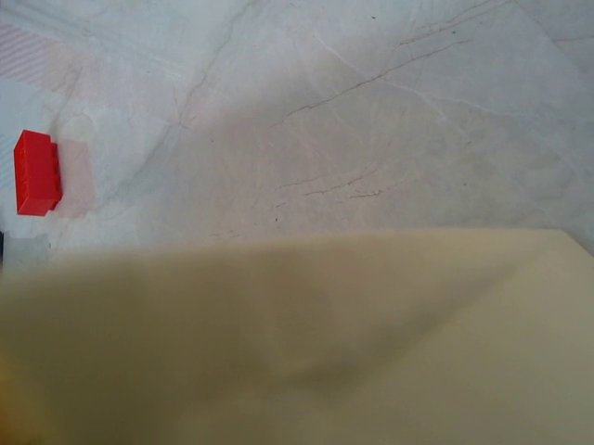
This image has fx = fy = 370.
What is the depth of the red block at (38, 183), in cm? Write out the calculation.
True span ≈ 6.9 cm
Endpoints: (35, 132), (40, 215)
Span in the image = √((40 − 35)² + (215 − 132)²) = 83 px
Depth = focal length × true span / span in the image = 370 × 6.9 / 83 = 30.8 cm
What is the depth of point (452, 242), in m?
0.10
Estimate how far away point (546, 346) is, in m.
0.08
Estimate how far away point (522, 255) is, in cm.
8.5
